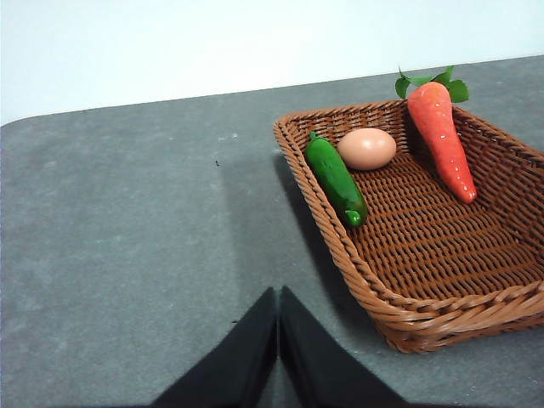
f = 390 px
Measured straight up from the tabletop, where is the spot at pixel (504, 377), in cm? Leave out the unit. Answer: 0.0
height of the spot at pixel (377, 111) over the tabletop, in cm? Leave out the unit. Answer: 5.6
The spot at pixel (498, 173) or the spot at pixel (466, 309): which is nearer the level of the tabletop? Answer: spot at pixel (498, 173)
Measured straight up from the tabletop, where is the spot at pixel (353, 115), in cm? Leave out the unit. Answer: 5.5
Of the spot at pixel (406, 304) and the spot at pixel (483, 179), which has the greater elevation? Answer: spot at pixel (406, 304)
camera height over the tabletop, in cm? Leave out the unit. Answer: 21.3
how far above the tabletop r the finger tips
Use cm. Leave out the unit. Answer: 12.1
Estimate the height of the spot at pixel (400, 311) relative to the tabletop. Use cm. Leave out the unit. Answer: 6.5
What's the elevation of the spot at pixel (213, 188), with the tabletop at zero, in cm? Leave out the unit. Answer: 0.0
